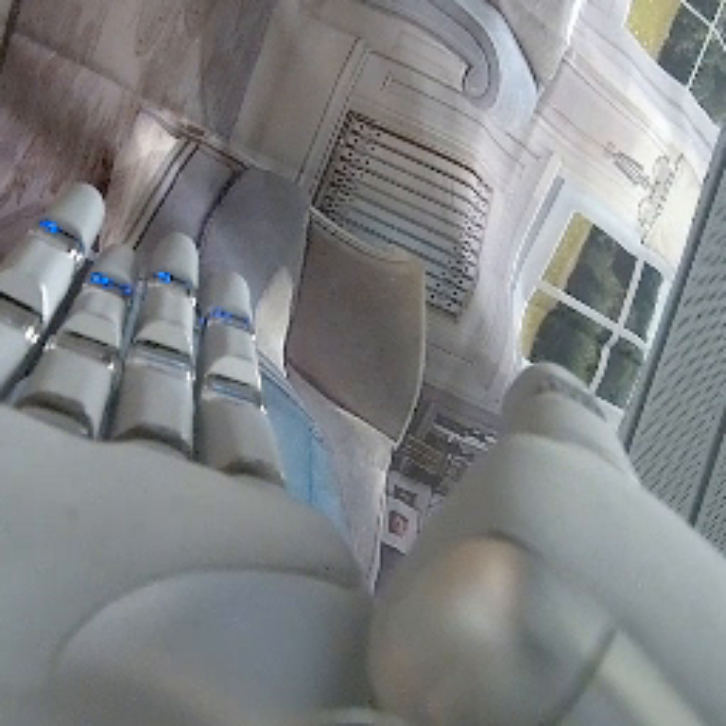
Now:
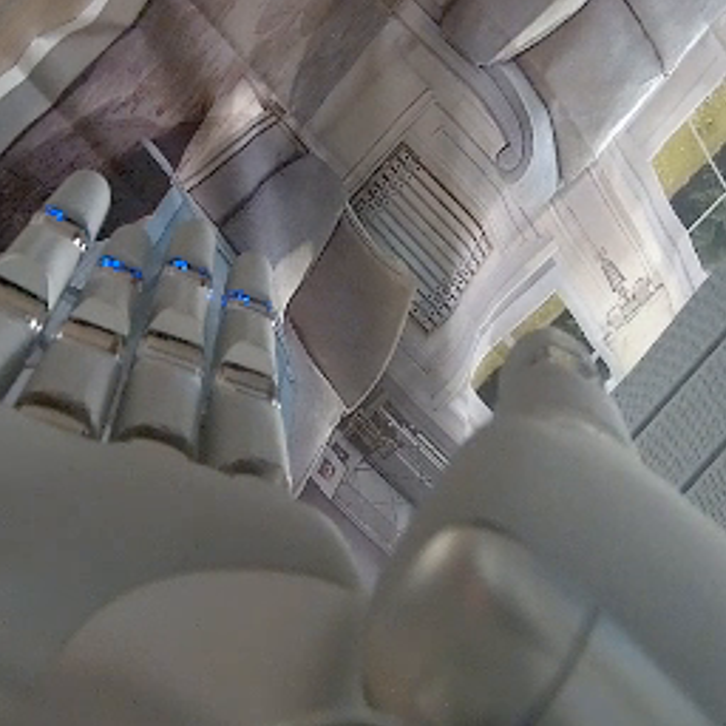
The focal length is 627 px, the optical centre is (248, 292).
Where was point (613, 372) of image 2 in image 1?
[663, 272]
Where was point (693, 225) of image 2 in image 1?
[690, 79]
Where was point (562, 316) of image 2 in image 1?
[589, 239]
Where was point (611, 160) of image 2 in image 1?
[584, 40]
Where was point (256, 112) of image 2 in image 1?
[169, 144]
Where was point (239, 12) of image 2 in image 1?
[109, 38]
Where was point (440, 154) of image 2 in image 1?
[399, 107]
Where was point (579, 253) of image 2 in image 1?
[586, 158]
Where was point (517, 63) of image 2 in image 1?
out of view
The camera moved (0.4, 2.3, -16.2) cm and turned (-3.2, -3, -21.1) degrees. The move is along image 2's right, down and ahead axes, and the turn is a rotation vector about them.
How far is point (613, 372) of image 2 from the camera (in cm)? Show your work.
In image 1: (663, 272)
Lens distortion: small
With the camera's turn undone = (663, 272) rotated by (3.2, 3, 21.1) degrees = (695, 398)
Shift in x = 695 - 613 = 82 px
Pixels from centre = 695 - 248 = 447 px
Depth = (focal length * move right - pixels from centre * move ahead) / shift = (627 * 0.4 - 447 * (-16.2)) / 82 = (250.8 - (-7241.4)) / 82 = 7492.2 / 82 = 91.4 cm
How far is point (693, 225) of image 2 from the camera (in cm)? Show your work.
In image 1: (690, 79)
Lens distortion: small, but non-square pixels can throw off triangulation
Depth by eye ≈ 88.2 cm
